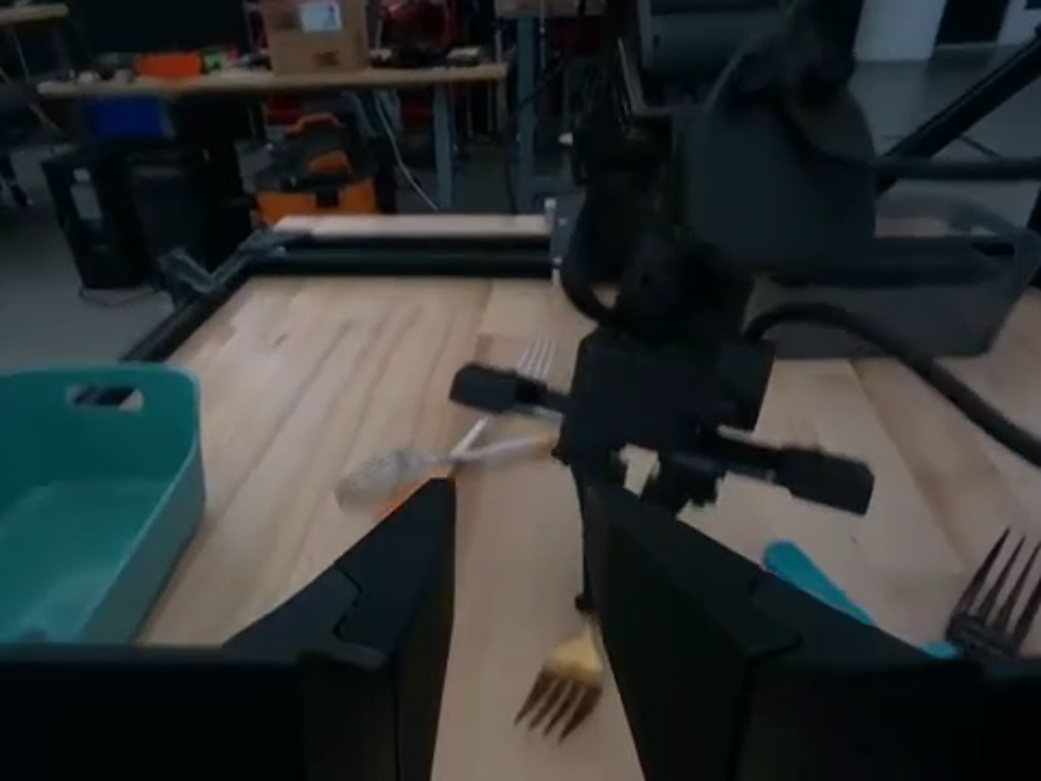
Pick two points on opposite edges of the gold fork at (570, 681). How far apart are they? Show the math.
Actual span: about 2.5 cm
Edges: (542, 666), (597, 696)
Span in the image = sqrt((597 - 542)^2 + (696 - 666)^2) = 63 px
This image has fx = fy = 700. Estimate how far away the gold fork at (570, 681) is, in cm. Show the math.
Depth = focal length * actual span / span in the image = 700 * 2.5 / 63 = 27.8 cm
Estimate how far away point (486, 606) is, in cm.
33.0
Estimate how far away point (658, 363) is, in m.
0.256
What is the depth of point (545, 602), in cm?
33.1
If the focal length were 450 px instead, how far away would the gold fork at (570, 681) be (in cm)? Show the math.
Depth = focal length * actual span / span in the image = 450 * 2.5 / 63 = 17.9 cm
